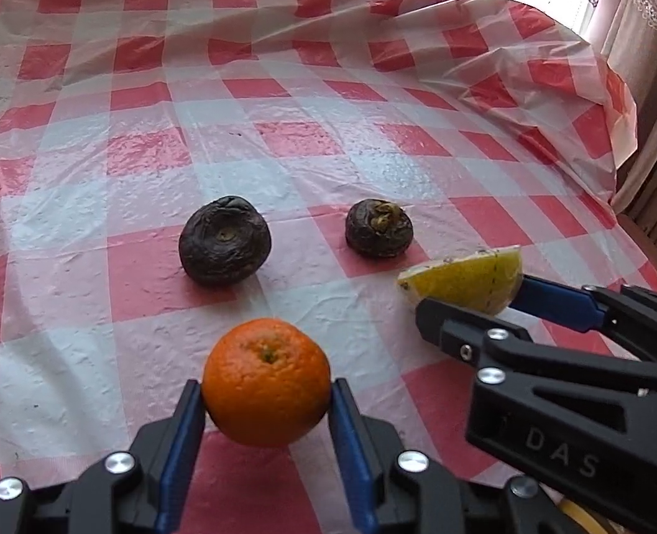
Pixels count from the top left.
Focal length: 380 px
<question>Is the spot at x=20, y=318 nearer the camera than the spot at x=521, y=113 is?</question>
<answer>yes</answer>
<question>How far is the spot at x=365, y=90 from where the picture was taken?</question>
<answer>Somewhere near 39.9 centimeters.</answer>
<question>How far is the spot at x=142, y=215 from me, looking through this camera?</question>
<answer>18.8 centimeters or so.</answer>
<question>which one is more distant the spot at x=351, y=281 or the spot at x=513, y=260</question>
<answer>The spot at x=351, y=281 is further away.</answer>
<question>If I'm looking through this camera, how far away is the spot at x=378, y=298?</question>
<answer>The spot at x=378, y=298 sits about 18.6 centimeters away.</answer>
